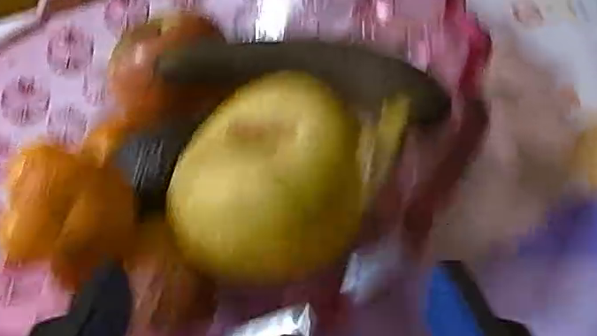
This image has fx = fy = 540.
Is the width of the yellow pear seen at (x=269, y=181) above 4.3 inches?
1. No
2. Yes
1.

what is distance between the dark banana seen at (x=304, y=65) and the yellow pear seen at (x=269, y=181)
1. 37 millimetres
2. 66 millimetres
2.

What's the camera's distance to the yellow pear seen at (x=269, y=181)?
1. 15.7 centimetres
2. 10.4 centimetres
1.

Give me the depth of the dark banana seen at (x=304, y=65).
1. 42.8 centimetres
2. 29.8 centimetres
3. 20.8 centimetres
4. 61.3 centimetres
3.

